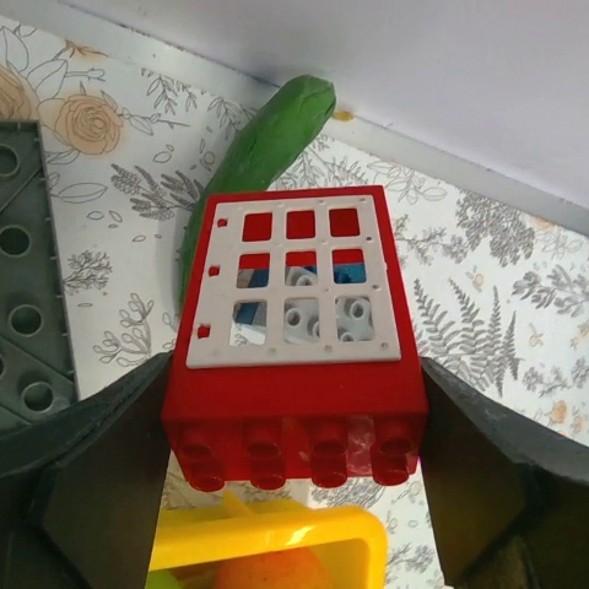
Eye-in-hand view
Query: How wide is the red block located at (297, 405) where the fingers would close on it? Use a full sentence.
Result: The span of the red block located at (297, 405) from edge to edge is 6.1 centimeters.
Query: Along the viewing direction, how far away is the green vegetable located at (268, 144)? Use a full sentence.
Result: The z-distance from the camera to the green vegetable located at (268, 144) is 24.6 centimeters.
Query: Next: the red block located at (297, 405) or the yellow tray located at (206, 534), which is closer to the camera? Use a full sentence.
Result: In this photo, of the red block located at (297, 405) and the yellow tray located at (206, 534), the one closer to the camera is the red block.
